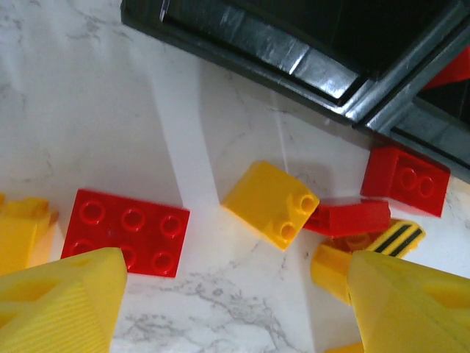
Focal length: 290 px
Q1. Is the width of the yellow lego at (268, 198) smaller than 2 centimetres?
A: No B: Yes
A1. A

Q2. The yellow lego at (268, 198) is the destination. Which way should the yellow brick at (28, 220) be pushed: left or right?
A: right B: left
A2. A

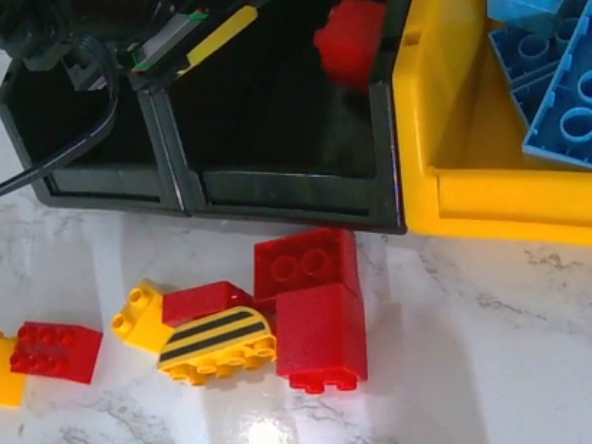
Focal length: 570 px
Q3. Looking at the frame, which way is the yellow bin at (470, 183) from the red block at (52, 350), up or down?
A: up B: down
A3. A

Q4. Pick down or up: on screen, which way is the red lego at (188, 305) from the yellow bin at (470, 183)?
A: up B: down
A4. B

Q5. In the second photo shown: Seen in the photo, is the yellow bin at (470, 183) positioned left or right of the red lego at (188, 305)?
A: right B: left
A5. A

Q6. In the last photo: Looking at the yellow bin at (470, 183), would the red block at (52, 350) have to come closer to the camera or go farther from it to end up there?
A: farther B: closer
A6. B

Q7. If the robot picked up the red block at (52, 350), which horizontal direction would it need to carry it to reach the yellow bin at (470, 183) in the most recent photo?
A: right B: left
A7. A

